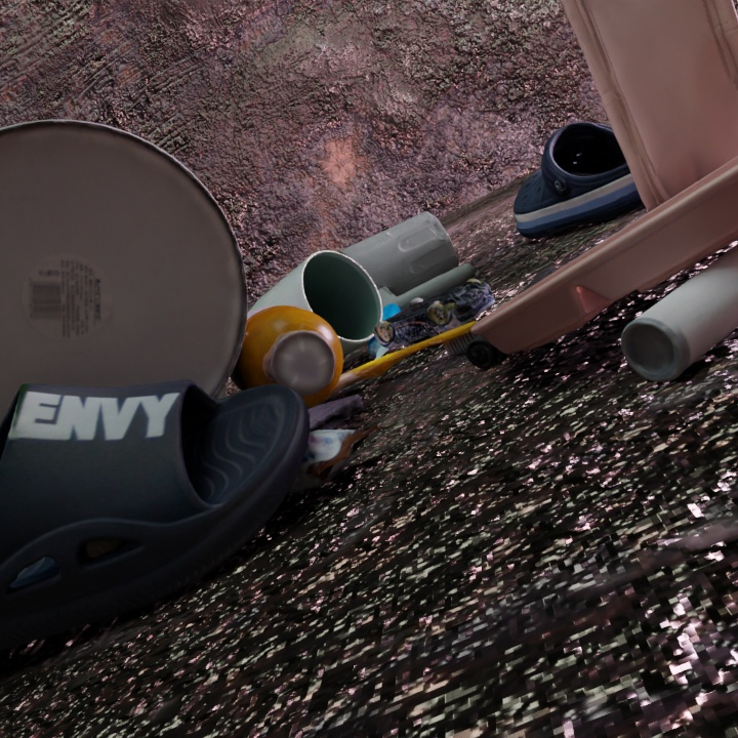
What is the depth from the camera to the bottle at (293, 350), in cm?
61.4
